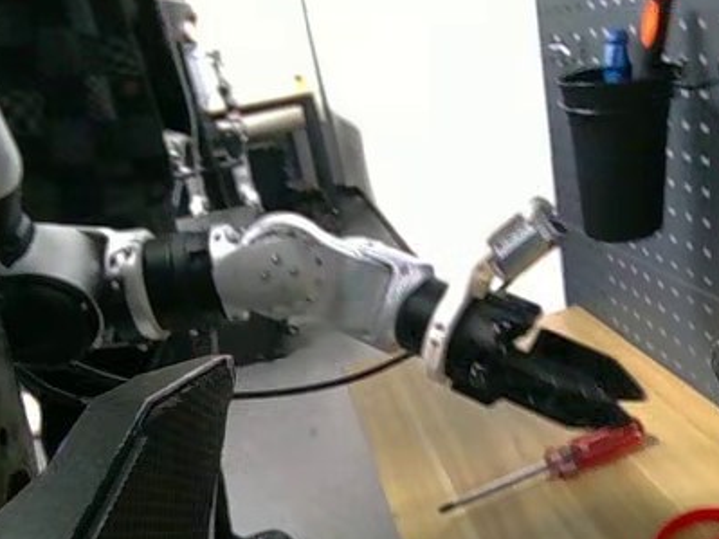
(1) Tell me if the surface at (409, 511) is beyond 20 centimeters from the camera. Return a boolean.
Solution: True
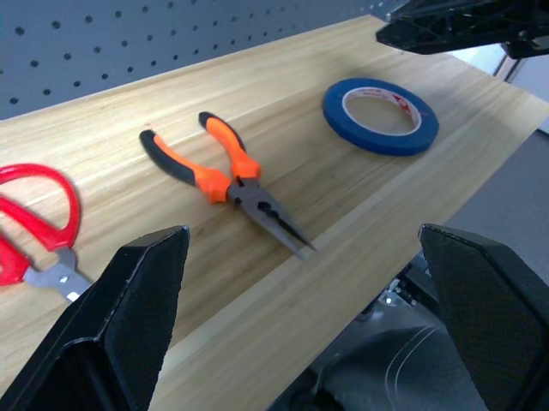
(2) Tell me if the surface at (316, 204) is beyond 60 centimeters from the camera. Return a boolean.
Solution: False
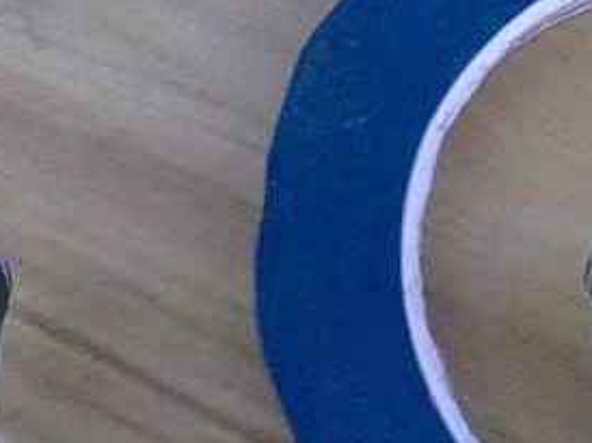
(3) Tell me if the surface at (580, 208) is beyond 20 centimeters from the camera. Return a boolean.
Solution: False
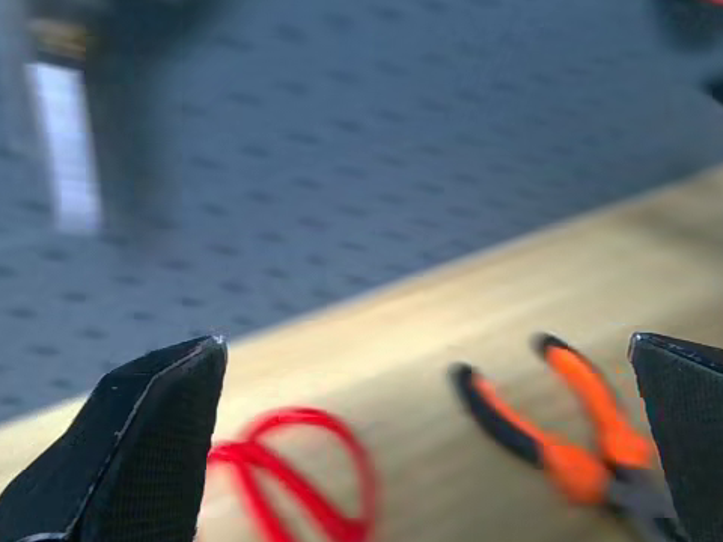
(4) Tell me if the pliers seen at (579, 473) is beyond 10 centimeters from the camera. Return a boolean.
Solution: True
